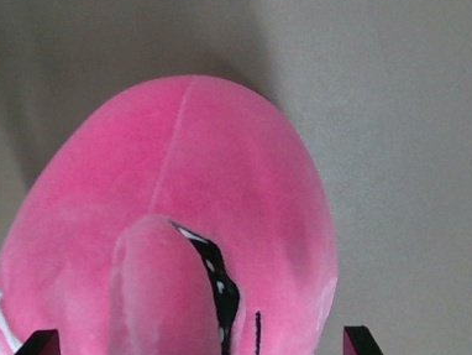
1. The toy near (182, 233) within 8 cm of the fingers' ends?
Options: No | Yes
Yes
